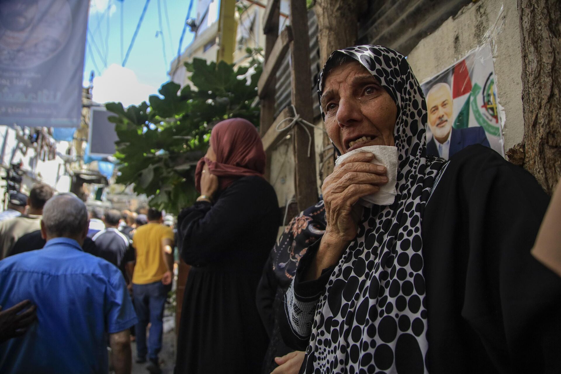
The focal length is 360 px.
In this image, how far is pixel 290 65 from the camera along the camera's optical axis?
247cm

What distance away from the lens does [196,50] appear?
21.3 meters

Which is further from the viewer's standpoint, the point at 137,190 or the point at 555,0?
the point at 137,190

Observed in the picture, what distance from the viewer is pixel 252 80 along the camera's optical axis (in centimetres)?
334

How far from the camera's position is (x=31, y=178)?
11578 mm

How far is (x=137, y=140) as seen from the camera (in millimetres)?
3033

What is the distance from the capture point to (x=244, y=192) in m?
1.94

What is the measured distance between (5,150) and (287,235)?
32.6 feet

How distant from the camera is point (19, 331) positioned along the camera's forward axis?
71.1 inches

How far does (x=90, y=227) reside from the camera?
5254 mm

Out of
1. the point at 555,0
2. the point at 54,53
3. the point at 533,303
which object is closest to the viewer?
the point at 533,303

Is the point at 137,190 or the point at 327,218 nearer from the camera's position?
the point at 327,218

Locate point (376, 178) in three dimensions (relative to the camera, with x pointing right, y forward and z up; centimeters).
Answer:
(26, 98, 2)

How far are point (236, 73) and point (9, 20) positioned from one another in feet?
11.0

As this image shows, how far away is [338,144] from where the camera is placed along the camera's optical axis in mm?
1255

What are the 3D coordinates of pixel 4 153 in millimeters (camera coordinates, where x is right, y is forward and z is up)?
(-6643, 8750, 805)

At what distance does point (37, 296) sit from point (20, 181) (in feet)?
24.5

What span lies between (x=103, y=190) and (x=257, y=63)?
21161mm

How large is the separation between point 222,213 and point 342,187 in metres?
0.95

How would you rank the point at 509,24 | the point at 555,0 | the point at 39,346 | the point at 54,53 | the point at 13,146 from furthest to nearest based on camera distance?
1. the point at 13,146
2. the point at 54,53
3. the point at 39,346
4. the point at 509,24
5. the point at 555,0

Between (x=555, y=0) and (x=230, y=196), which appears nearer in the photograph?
(x=555, y=0)

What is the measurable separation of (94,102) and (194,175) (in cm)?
1093

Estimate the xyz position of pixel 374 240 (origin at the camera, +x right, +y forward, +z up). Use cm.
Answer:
(26, 100, -15)
